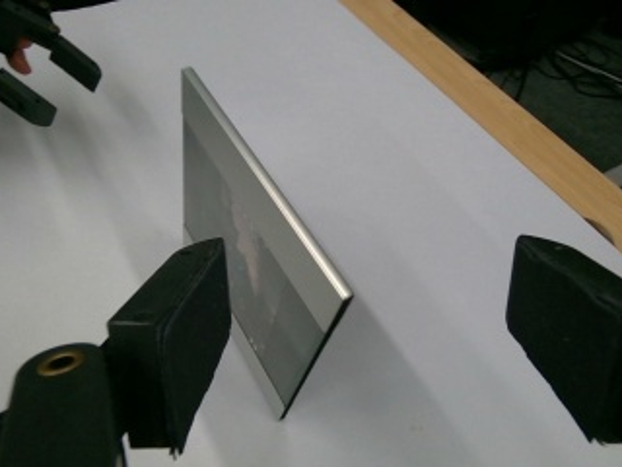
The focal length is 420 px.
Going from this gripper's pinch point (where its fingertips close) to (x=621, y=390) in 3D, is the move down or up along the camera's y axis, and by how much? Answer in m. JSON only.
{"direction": "down", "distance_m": 0.019}

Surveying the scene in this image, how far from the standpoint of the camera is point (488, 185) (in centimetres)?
40.0

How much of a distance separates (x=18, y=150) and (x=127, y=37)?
7.26 inches

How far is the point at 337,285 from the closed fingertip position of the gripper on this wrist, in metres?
0.052

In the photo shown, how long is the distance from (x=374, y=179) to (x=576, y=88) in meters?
1.684

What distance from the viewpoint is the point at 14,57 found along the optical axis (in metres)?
0.358

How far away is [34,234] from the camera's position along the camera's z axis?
345 millimetres

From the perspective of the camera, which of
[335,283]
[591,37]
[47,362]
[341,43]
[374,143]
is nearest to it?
[47,362]

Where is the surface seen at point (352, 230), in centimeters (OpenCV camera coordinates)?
(3.6, -0.2, 36.3)

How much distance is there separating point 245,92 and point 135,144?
0.416ft

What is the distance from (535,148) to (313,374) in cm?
35.5

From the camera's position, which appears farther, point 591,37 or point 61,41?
point 591,37

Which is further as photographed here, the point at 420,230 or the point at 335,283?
the point at 420,230

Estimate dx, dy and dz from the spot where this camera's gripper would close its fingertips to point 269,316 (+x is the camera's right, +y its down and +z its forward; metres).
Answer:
(-0.037, 0.039, 0.121)

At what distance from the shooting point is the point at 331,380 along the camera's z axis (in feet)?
0.965

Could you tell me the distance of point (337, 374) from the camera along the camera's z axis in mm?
296

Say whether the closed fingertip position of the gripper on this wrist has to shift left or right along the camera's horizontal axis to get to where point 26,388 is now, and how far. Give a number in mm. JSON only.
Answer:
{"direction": "left", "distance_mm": 53}

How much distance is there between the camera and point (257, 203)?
0.200 meters

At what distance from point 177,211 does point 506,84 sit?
1619 millimetres

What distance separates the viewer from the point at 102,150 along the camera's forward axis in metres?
0.395

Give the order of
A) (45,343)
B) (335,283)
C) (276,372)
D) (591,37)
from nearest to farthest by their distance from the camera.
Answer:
(335,283) < (276,372) < (45,343) < (591,37)

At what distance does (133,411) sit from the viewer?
0.069m

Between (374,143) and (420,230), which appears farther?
(374,143)

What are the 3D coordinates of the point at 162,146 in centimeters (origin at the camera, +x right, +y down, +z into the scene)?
(-13.9, -8.1, 40.3)

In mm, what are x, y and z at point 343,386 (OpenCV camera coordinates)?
(23, 106, 292)

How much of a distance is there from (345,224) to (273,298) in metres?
0.160

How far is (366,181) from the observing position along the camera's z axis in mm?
394
